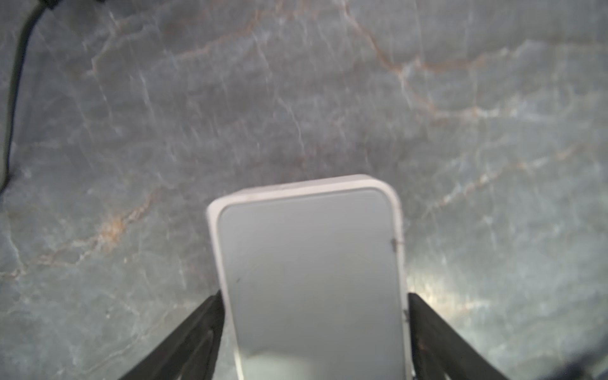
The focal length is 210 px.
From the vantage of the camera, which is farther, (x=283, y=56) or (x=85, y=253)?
(x=85, y=253)

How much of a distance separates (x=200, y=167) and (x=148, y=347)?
3.95 inches

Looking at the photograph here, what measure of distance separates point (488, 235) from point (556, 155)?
0.128 ft

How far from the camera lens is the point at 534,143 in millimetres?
86

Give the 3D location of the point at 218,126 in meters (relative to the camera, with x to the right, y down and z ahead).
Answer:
(-0.041, -0.026, 0.098)

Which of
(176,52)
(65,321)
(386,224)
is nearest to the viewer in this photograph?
(386,224)

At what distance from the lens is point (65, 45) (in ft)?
0.328

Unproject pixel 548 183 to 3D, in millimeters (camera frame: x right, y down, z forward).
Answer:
(99, -1, 88)

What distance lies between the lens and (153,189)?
0.106m

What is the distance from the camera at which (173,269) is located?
11.0 cm

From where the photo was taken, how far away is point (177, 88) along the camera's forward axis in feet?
0.321

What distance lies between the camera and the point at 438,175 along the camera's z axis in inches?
3.62

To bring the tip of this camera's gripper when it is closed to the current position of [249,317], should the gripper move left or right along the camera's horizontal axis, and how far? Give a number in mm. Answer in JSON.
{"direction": "left", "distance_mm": 22}

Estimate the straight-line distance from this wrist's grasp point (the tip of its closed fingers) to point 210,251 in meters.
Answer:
0.054

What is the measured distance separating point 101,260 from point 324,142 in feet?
0.430

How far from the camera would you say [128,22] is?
0.315 ft

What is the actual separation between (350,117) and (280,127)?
31mm

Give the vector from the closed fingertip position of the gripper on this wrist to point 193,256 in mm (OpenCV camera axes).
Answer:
(-57, -18, 14)

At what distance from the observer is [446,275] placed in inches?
3.84

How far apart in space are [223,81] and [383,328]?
0.380 feet

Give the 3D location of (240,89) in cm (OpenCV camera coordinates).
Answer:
(-3.0, -4.1, 9.5)

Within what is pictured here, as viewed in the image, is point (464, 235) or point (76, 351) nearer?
point (464, 235)

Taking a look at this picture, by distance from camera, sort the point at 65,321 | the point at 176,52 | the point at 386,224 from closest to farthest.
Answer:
the point at 386,224 < the point at 176,52 < the point at 65,321

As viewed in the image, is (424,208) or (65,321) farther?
(65,321)

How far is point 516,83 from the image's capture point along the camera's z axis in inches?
3.31

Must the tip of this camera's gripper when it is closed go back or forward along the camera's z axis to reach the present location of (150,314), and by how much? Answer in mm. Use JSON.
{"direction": "forward", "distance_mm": 21}
